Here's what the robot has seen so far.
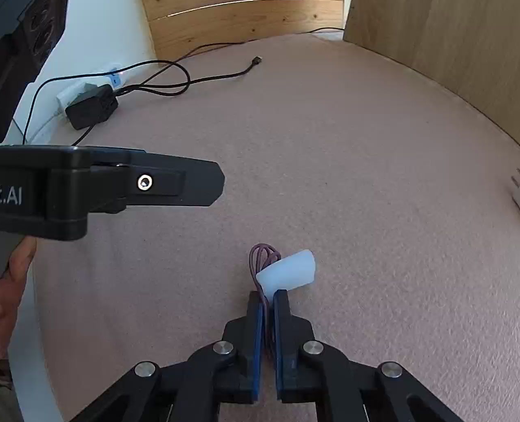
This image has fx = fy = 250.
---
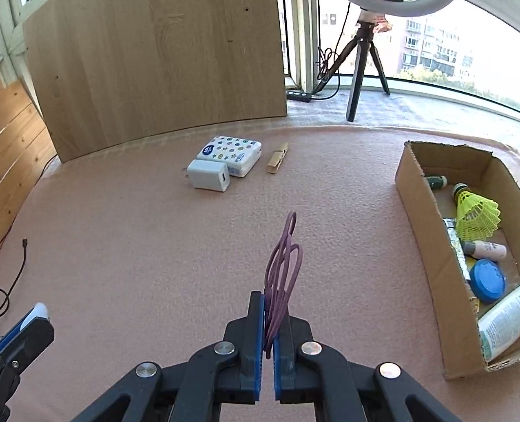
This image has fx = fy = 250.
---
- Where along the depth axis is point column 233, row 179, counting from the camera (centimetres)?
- Approx. 33.3 centimeters.
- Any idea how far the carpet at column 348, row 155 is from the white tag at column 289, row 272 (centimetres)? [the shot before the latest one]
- Approx. 11.6 centimeters.
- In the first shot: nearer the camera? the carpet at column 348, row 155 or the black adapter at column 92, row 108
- The carpet.
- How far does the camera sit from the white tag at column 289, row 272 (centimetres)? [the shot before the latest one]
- Approx. 11.7 centimeters.
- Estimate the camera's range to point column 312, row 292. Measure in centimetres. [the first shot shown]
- Approx. 12.5 centimeters.
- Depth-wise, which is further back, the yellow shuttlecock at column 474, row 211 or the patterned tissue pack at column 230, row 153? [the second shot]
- The patterned tissue pack.
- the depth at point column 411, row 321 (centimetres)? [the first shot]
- Approx. 10.8 centimeters.
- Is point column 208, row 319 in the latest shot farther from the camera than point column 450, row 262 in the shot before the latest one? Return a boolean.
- True
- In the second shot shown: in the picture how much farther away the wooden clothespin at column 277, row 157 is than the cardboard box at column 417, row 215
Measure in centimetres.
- Approx. 10.3 centimeters.
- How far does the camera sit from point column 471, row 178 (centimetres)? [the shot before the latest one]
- Approx. 16.8 centimeters.
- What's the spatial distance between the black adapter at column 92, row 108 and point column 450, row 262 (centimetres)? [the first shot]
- Approx. 40.2 centimeters.
